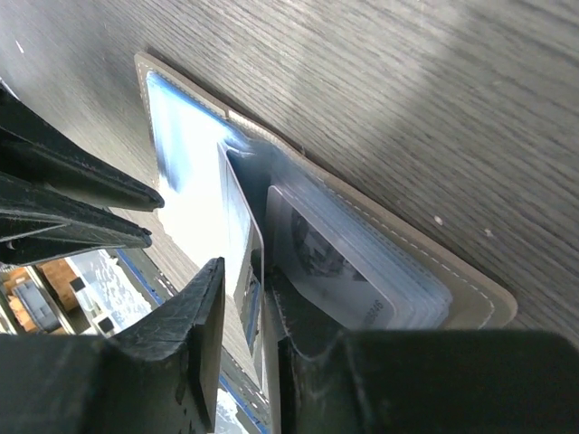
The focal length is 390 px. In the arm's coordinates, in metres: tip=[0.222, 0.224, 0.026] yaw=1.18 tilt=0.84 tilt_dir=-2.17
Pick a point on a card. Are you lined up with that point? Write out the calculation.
Card: pixel (239, 208)
Where the gripper would land if it went straight down: (245, 266)
Gap right in the image ≈ -0.007 m
Gap up in the image ≈ 0.023 m
Image right, in the arm's axes = (cos(yaw), sin(yaw)) = (cos(1.18), sin(1.18)) = (0.381, 0.925)
Image up, in the arm's axes = (-sin(yaw), cos(yaw)) = (-0.925, 0.381)
Move = gap right × image right + gap up × image up = -0.007 × (0.381, 0.925) + 0.023 × (-0.925, 0.381) = (-0.024, 0.002) m
Goal = tip + move = (0.222, 0.224) + (-0.024, 0.002) = (0.198, 0.226) m
Distance to move = √((-0.024)² + 0.002²) = 0.024 m
Lined up (within 0.02 m)? 0.024 ≥ 0.02, so no
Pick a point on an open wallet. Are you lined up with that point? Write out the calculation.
Open wallet: pixel (471, 293)
Where the gripper would land if it went straight down: (245, 266)
Gap right in the image ≈ 0.068 m
Gap up in the image ≈ 0.037 m (measured parallel to the ground, though from here the point appears below the landing spot)
Image right, in the arm's axes = (cos(yaw), sin(yaw)) = (cos(1.18), sin(1.18)) = (0.381, 0.925)
Image up, in the arm's axes = (-sin(yaw), cos(yaw)) = (-0.925, 0.381)
Move = gap right × image right + gap up × image up = 0.068 × (0.381, 0.925) + 0.037 × (-0.925, 0.381) = (-0.008, 0.077) m
Goal = tip + move = (0.222, 0.224) + (-0.008, 0.077) = (0.214, 0.301) m
Distance to move = √((-0.008)² + 0.077²) = 0.077 m
Lined up (within 0.02 m)? 0.077 ≥ 0.02, so no
